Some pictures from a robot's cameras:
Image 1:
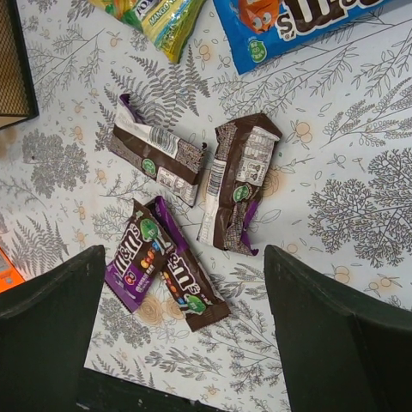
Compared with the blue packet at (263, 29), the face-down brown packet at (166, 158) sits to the left in the photo.
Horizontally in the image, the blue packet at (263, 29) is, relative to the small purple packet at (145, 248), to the right.
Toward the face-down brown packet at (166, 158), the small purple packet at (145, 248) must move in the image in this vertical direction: up.
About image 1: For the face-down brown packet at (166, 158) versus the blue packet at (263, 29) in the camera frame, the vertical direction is down.
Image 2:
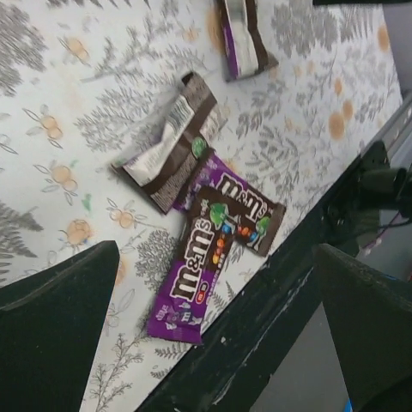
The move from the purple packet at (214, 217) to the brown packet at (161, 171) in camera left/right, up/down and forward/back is 42 millimetres to the left, 37 millimetres up and 38 millimetres back.
